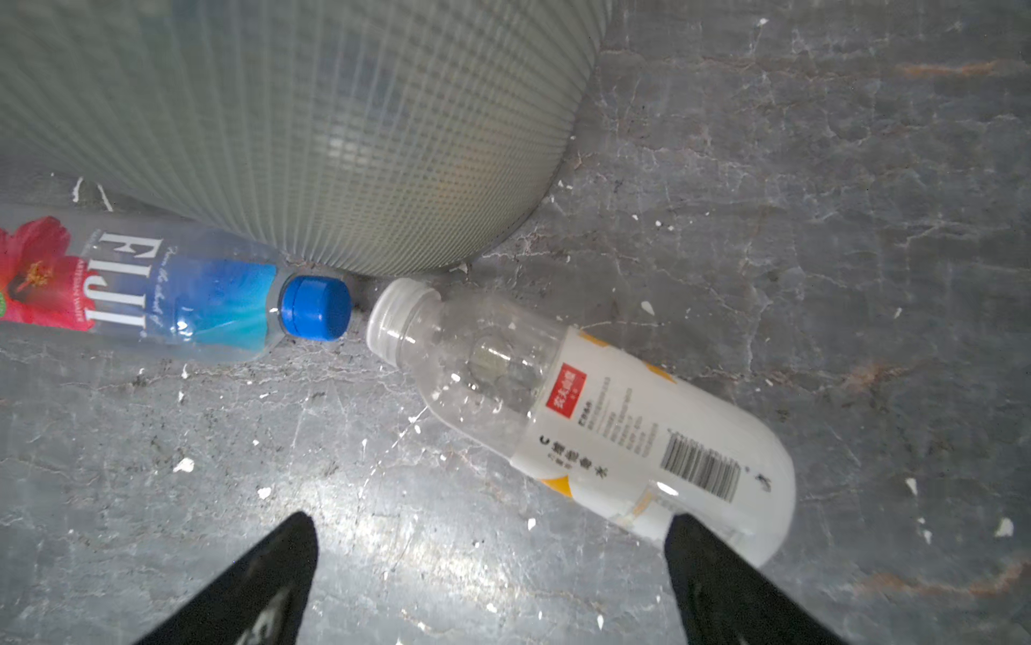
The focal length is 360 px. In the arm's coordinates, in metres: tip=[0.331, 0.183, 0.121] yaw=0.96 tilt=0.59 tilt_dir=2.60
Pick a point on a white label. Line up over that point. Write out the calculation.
White label: pixel (608, 430)
Where the gripper would land: (506, 467)
Offset right in the image: about 0.040 m
Offset up in the image: about 0.018 m
Image right, in the arm's axes = (cos(yaw), sin(yaw)) = (cos(0.96), sin(0.96)) = (0.574, 0.819)
Image up, in the arm's axes = (-sin(yaw), cos(yaw)) = (-0.819, 0.574)
Move = offset right * image right + offset up * image up = 0.040 * (0.574, 0.819) + 0.018 * (-0.819, 0.574) = (0.008, 0.043) m
Target = tip + move = (0.331, 0.183) + (0.008, 0.043) = (0.339, 0.226) m
Length of the move = sqrt(0.008^2 + 0.043^2) = 0.044 m
Lined up before moving (within 0.02 m)? 0.044 >= 0.02, so no
